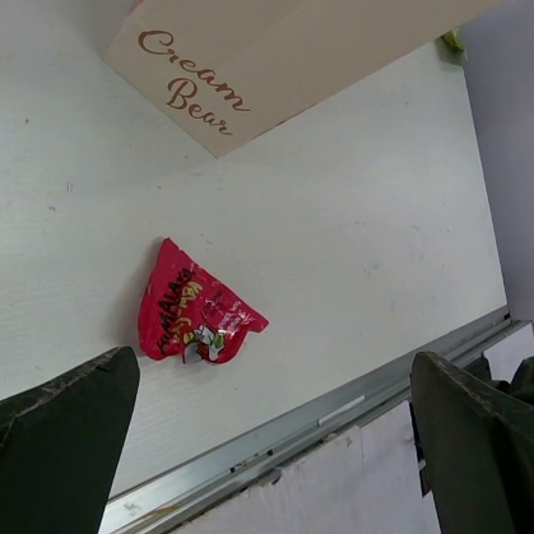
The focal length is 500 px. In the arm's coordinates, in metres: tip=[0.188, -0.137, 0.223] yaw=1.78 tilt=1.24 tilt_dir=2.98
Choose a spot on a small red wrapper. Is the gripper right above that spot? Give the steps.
Small red wrapper: pixel (193, 317)
Going straight down, the gripper lands at: (29, 379)
Offset right in the picture ~ 0.095 m
Offset up in the picture ~ 0.045 m
Picture right, in the arm's axes = (cos(yaw), sin(yaw)) = (cos(1.78), sin(1.78)) = (-0.208, 0.978)
Picture up, in the arm's axes = (-sin(yaw), cos(yaw)) = (-0.978, -0.208)
Move = offset right * picture right + offset up * picture up = 0.095 * (-0.208, 0.978) + 0.045 * (-0.978, -0.208) = (-0.064, 0.084) m
Goal = tip + move = (0.188, -0.137) + (-0.064, 0.084) = (0.124, -0.053) m
Distance to move = sqrt((-0.064)**2 + 0.084**2) = 0.106 m
Lined up (within 0.02 m)? 0.106 >= 0.02, so no
